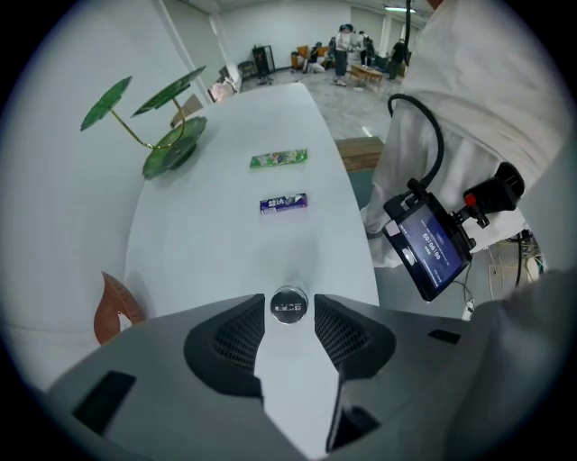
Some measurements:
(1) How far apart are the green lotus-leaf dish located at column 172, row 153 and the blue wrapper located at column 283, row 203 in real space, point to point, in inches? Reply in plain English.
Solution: The distance of the green lotus-leaf dish located at column 172, row 153 from the blue wrapper located at column 283, row 203 is about 16 in.
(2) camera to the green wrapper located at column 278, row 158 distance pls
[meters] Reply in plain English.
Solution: Along the camera's viewing axis, the green wrapper located at column 278, row 158 is 0.24 m out.
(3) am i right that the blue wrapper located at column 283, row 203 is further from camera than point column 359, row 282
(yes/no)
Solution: yes
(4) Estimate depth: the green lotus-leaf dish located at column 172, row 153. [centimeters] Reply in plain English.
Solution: The green lotus-leaf dish located at column 172, row 153 is at a depth of 31 cm.
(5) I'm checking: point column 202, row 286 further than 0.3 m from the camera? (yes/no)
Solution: no
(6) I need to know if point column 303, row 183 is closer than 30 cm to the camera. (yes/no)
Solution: yes
